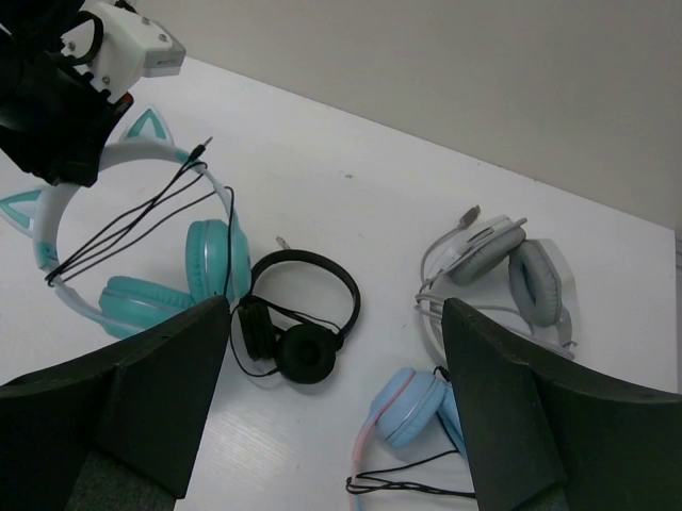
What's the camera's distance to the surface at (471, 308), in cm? From the viewpoint of this photo, the surface at (471, 308) is 12.9 cm away.
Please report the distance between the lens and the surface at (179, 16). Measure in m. From the viewpoint of this photo, the surface at (179, 16) is 0.752 m away.
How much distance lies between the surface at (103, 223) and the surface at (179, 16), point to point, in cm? A straight line from the surface at (103, 223) to the surface at (179, 16) would be 42.1 cm long.
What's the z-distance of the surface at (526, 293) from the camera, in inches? The estimated depth of the surface at (526, 293) from the camera is 21.7 in.
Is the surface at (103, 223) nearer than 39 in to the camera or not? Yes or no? yes
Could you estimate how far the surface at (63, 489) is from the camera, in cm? In this image, the depth of the surface at (63, 489) is roughly 6.8 cm.
